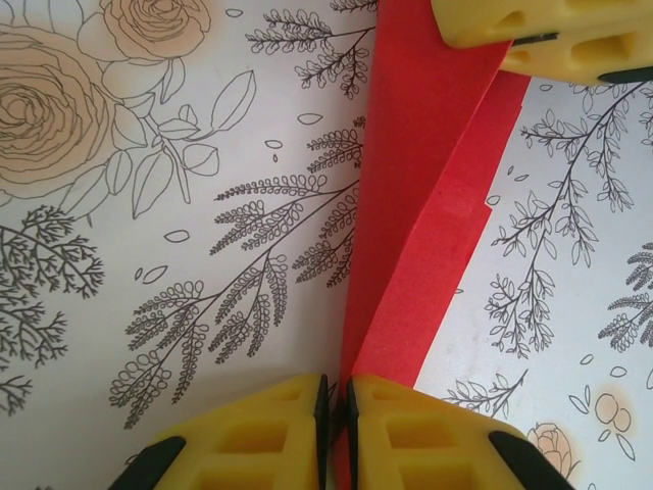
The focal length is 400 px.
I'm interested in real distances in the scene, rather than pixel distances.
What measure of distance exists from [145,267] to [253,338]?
1.18 inches

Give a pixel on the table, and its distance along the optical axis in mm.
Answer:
[154, 337], 89 mm

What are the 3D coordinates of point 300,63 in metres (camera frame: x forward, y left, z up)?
(0.113, 0.008, 0.052)

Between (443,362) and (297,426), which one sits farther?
(443,362)

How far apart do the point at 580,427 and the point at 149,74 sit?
6.04 inches

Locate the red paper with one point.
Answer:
(429, 205)

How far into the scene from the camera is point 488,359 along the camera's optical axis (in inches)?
4.34

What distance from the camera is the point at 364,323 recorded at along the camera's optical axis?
93mm

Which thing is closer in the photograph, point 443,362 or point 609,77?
point 609,77

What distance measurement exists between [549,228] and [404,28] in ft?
0.251

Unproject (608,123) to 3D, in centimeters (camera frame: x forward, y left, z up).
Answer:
(14.2, -10.0, 4.4)

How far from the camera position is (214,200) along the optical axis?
99mm

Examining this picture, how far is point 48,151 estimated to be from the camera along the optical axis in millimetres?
91

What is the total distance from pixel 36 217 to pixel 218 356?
51mm

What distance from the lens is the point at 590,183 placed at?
13.3cm

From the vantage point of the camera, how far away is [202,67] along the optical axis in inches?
4.15

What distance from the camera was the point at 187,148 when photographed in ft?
0.328

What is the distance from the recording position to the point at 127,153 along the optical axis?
9.6cm

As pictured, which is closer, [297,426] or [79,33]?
[297,426]
